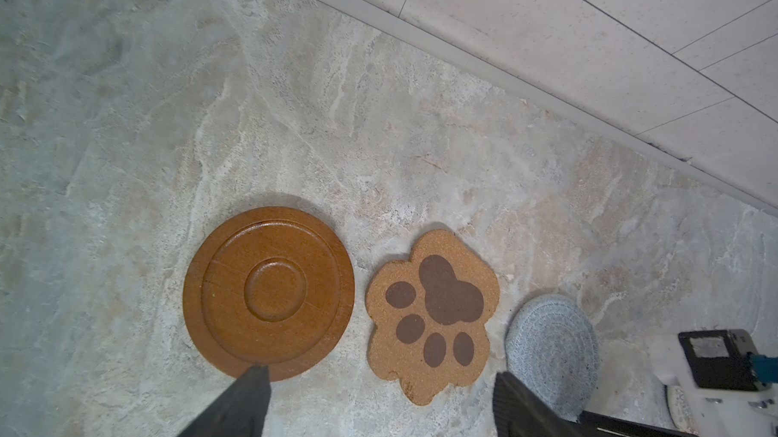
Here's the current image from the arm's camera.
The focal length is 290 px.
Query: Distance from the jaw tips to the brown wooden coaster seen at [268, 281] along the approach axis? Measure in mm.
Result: approx. 95 mm
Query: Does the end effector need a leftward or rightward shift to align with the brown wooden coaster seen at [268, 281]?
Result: left
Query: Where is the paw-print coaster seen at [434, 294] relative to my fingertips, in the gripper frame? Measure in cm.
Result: right 4.0 cm, down 7.7 cm and forward 12.0 cm
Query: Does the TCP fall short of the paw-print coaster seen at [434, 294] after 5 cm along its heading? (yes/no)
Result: yes
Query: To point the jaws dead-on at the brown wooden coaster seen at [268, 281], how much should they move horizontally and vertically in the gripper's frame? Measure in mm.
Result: left 81 mm and down 43 mm
